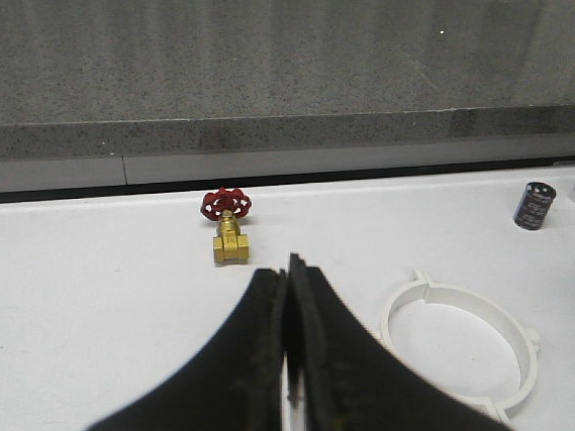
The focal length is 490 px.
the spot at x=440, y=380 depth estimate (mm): 399
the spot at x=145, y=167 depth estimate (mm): 548
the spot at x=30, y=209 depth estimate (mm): 536
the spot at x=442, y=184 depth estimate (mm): 600
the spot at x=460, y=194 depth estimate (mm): 585
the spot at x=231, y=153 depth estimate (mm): 552
